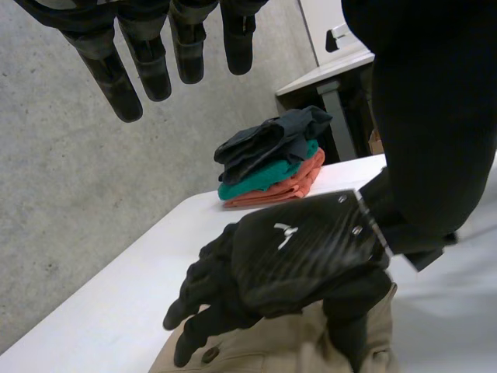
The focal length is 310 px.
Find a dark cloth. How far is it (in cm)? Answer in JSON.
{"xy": [280, 139], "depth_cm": 57.2}
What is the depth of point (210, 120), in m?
1.16
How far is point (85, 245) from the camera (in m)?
0.68
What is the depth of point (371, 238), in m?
0.18
